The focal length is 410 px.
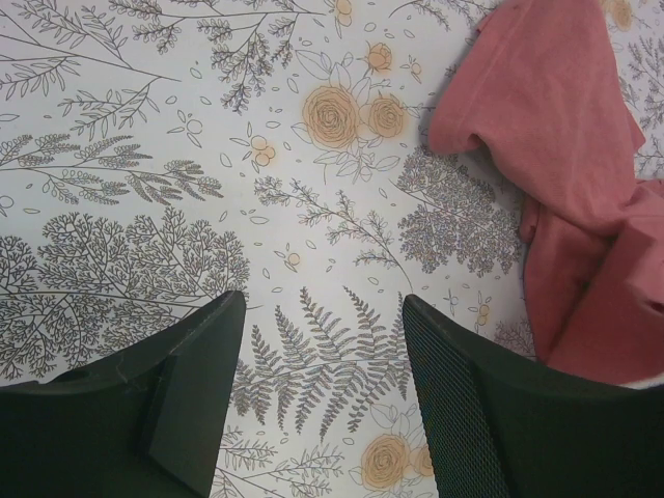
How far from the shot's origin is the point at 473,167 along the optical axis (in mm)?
305

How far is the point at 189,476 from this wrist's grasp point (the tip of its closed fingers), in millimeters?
72

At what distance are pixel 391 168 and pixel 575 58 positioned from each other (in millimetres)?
144

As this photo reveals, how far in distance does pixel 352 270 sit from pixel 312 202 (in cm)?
5.1

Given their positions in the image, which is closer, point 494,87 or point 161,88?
point 161,88

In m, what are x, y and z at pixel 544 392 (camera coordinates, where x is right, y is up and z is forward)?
(0.032, -0.021, 0.059)

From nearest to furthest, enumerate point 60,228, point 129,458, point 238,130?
point 129,458, point 60,228, point 238,130

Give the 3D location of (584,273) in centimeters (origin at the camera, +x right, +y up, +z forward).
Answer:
(20.6, -1.6, 31.8)

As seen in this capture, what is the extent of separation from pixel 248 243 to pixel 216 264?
2.2cm

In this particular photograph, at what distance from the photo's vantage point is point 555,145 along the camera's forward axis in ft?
0.893

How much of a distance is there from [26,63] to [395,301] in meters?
0.245

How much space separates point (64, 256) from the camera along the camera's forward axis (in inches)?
7.90

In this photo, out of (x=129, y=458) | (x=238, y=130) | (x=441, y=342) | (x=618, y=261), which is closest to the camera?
(x=129, y=458)

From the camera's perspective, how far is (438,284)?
0.296 meters

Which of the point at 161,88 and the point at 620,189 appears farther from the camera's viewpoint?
the point at 620,189

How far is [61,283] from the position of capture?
20.0 cm

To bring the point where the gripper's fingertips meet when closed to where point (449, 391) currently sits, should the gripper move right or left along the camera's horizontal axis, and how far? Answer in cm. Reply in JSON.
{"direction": "right", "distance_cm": 3.0}

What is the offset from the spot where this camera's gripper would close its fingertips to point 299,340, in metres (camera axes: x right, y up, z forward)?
(-0.014, -0.037, 0.104)

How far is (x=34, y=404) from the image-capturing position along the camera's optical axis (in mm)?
45

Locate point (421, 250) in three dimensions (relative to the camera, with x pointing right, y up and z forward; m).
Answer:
(0.069, 0.002, 0.289)

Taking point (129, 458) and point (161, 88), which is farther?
point (161, 88)

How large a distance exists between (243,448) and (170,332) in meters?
0.171

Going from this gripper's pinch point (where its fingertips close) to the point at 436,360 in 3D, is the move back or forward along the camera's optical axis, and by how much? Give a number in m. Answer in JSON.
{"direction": "back", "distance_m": 0.047}

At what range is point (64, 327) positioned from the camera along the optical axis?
20.2 cm

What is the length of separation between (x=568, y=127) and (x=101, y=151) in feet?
0.945

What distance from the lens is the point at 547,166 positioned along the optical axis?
0.276 m

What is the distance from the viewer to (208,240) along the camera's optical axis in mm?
228
